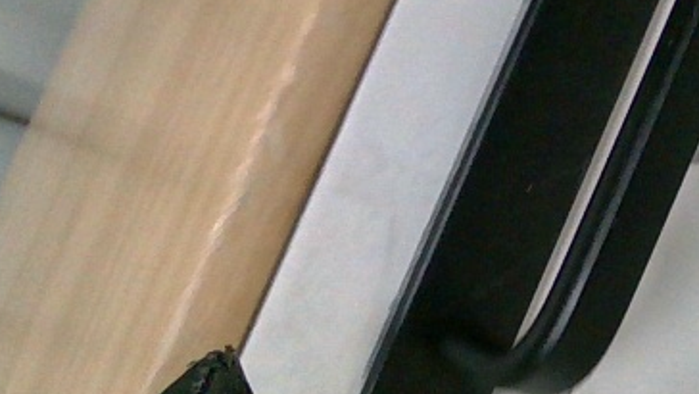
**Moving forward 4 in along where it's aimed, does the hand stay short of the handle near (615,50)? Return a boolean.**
False

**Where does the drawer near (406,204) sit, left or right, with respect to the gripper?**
left

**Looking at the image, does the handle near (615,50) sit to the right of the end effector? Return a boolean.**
True

